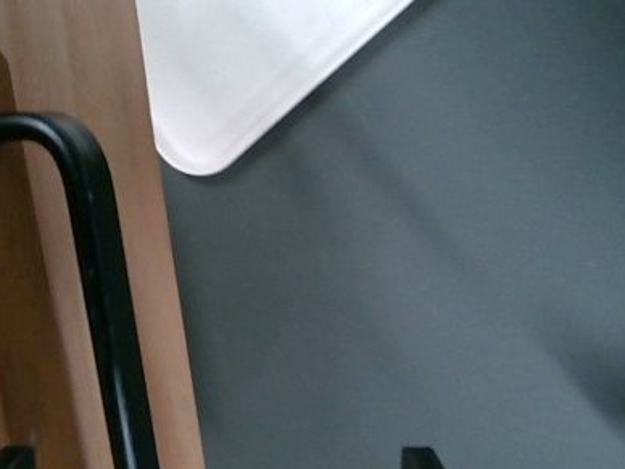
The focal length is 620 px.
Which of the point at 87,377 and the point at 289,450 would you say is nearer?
the point at 87,377

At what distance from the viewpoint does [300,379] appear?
0.434 metres

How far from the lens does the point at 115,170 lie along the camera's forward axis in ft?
0.708

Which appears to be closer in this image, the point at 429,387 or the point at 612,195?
the point at 612,195

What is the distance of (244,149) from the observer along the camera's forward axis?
1.340 feet

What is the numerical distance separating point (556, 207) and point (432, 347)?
4.51 inches

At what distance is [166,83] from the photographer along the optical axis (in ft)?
1.343

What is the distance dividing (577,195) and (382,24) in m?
0.151

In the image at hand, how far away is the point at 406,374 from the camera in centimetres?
41.7

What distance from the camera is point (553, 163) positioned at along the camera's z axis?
37.3cm

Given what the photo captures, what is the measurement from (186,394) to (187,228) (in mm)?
191

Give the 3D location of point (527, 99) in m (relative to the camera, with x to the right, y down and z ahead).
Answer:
(0.122, -0.077, 0.370)

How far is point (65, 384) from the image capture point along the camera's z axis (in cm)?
17.1

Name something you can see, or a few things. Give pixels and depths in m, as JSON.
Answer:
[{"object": "handle bar", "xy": [115, 360], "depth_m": 0.142}]

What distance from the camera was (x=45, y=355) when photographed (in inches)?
6.41

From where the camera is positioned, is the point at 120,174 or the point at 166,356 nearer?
the point at 120,174

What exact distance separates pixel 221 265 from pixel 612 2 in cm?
27.9

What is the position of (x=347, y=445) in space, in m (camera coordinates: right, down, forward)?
(0.023, 0.148, 0.436)
